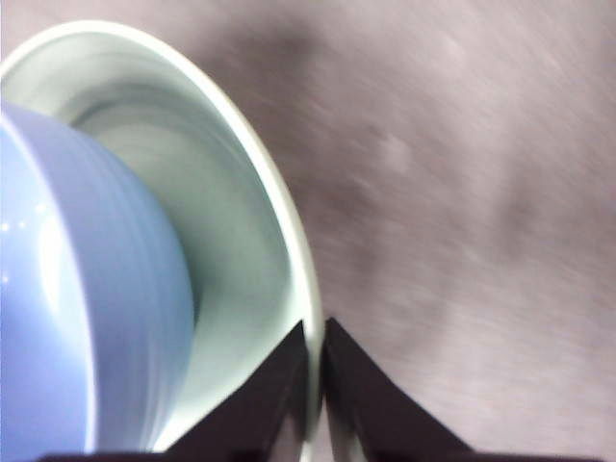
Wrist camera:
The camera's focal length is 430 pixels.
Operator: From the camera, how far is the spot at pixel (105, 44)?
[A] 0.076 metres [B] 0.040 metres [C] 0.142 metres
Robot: C
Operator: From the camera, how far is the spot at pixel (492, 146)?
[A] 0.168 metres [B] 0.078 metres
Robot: A
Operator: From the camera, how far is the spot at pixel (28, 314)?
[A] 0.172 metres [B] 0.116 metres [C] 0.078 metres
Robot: A
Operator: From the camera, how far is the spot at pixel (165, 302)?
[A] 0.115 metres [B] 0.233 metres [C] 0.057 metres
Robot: A
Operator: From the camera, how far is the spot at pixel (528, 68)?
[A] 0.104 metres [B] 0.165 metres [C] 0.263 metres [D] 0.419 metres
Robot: B
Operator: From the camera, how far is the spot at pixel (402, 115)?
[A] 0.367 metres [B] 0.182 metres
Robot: B
